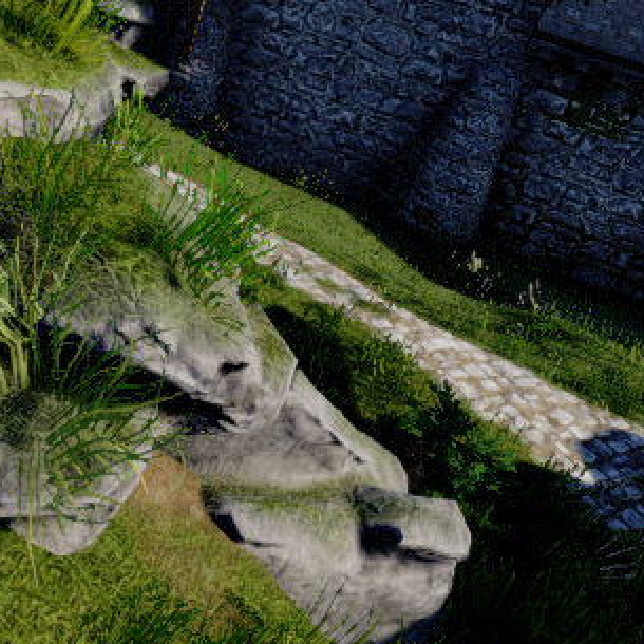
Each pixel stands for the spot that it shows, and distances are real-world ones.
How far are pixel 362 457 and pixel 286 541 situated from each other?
1049 millimetres

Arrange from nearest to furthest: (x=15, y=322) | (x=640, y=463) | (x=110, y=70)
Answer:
(x=15, y=322) → (x=110, y=70) → (x=640, y=463)

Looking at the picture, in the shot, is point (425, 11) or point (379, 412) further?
point (425, 11)

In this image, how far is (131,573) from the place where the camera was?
360cm

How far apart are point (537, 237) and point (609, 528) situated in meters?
13.3

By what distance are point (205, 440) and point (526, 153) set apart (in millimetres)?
18041

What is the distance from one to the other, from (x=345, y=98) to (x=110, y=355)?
18.6 m

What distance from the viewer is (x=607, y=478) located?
10.7 m

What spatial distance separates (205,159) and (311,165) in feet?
15.0

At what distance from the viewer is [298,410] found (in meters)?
4.76

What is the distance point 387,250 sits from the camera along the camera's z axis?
1874 centimetres

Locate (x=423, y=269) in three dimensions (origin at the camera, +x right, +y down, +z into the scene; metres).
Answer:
(2.52, -1.56, 18.74)

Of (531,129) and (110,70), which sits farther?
(531,129)

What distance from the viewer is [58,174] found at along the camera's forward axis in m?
3.08

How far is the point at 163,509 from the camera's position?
4163 mm

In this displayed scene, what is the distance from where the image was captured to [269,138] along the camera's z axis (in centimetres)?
2110

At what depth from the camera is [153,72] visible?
1848 centimetres

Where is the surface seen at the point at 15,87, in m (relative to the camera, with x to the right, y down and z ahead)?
(-1.99, -1.52, 3.94)

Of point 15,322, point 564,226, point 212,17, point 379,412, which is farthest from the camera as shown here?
point 564,226

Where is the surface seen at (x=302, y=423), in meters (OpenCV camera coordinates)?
(-0.17, 0.65, 4.84)

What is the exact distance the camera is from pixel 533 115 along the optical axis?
1983 cm

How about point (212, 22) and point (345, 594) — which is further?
point (212, 22)

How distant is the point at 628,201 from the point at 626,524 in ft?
43.4
